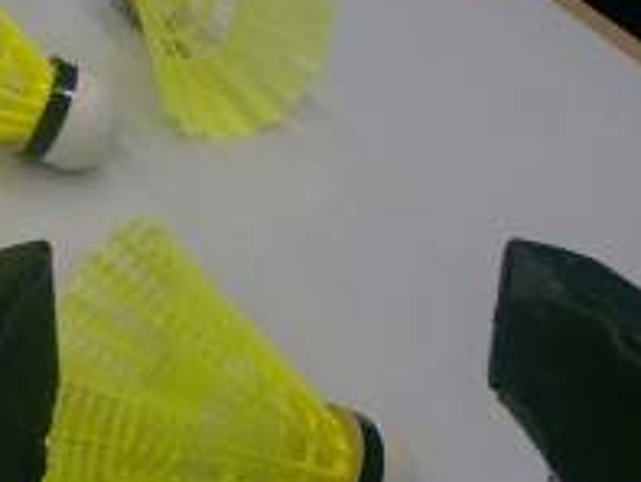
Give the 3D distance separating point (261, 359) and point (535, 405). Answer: Roughly 0.049 m in a straight line.
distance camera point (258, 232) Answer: The depth is 0.207 m.
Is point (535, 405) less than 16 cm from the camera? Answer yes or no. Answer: yes
